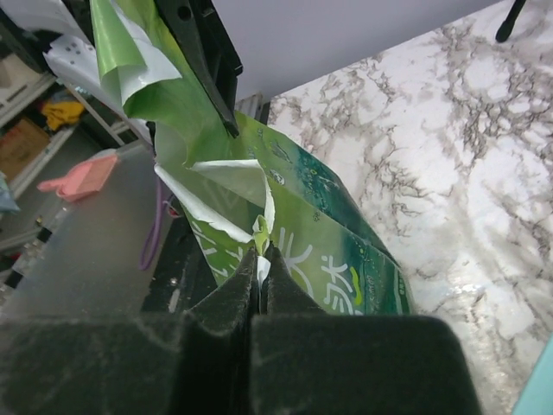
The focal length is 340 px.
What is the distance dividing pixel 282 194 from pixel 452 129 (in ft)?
1.150

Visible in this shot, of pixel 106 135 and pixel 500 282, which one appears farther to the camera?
pixel 106 135

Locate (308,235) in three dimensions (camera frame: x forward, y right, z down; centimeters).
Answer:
(17.5, 1.6, 1.4)

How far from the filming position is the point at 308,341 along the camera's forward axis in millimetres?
33

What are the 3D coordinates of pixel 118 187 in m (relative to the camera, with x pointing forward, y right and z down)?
(0.780, -0.370, -0.051)

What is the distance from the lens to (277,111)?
2.220 feet

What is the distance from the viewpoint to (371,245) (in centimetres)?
22.4

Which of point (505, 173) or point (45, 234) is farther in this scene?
point (45, 234)

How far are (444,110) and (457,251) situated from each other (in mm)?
229

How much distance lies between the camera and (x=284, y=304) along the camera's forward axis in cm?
8.4

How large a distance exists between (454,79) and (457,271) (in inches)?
12.59

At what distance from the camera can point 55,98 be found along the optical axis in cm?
231.3

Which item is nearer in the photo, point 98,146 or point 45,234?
point 45,234

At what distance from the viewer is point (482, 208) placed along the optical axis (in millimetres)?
336

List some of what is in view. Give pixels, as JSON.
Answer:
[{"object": "bag", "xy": [267, 216]}]

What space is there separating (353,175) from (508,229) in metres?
0.192

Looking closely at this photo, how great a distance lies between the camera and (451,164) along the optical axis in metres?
0.390

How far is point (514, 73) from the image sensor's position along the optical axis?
443 millimetres
